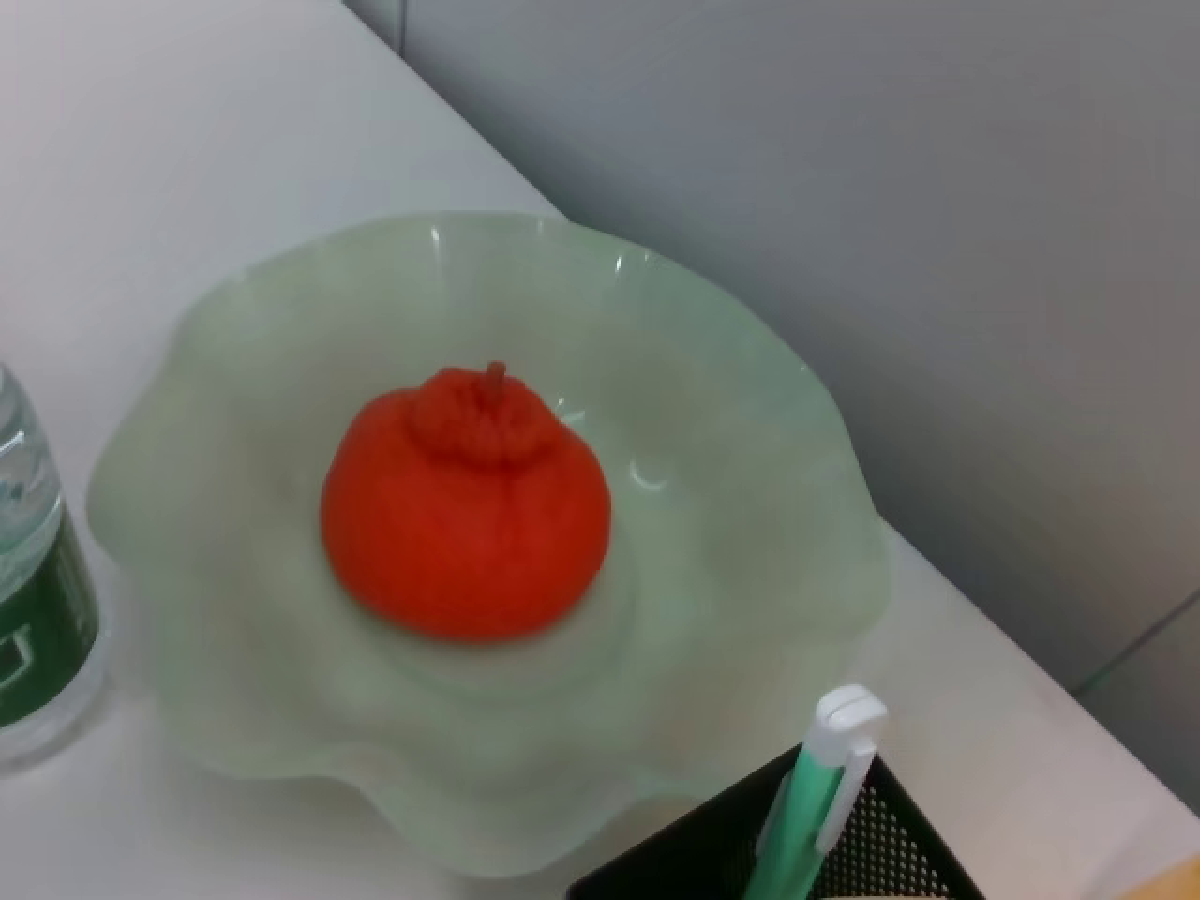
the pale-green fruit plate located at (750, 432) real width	21.5 cm
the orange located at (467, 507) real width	8.4 cm
